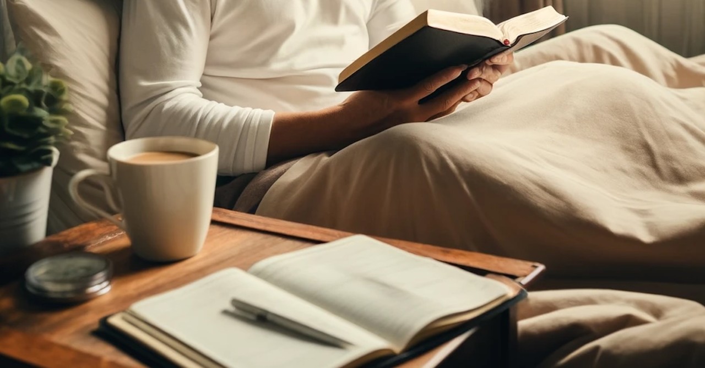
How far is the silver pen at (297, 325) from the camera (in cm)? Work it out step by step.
Edge pixels: (230, 302), (348, 347)
True span across the line of sight ≈ 9.5 cm
Apparent span = √((348 − 230)² + (347 − 302)²) = 126 px
Focal length ≈ 740 px
Depth = focal length × true span / apparent span = 740 × 9.5 / 126 = 55.8 cm
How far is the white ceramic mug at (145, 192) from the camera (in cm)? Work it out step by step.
Edge pixels: (69, 192), (215, 192)
True span across the line of sight ≈ 13.6 cm
Apparent span = 215 − 69 = 146 px
Depth = focal length × true span / apparent span = 740 × 13.6 / 146 = 68.9 cm
